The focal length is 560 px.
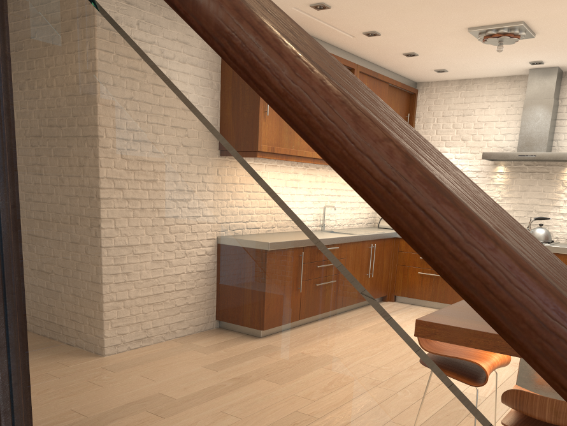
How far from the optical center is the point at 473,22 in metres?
5.06

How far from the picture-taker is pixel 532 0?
4.46 meters

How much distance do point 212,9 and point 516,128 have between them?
7229 millimetres

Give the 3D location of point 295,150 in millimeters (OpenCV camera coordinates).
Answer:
(117, -584, 5546)

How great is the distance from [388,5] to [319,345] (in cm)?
465

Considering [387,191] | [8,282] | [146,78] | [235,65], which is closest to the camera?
[387,191]

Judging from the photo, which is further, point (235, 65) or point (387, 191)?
point (235, 65)

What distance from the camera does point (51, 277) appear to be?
65 centimetres

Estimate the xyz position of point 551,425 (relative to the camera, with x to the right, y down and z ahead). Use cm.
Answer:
(99, 77, 196)

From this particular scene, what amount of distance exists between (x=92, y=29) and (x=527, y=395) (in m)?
1.81

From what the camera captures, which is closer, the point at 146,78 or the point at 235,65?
the point at 235,65

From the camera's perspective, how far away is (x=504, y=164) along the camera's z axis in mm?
7093

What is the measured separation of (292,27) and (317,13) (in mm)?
4741

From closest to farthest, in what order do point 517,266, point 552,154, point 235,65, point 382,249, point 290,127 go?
point 517,266 → point 235,65 → point 290,127 → point 552,154 → point 382,249

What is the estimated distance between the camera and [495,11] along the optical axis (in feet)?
15.5

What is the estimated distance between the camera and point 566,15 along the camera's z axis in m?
4.77

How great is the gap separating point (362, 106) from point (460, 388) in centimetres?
410

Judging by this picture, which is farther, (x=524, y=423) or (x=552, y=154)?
(x=552, y=154)

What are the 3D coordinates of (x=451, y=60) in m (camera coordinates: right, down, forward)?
(1.81, -1.60, 6.46)

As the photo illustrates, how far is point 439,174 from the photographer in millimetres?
365

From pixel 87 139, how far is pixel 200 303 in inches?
8.7

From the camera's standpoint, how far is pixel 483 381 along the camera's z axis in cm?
248

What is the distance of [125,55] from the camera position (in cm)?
56
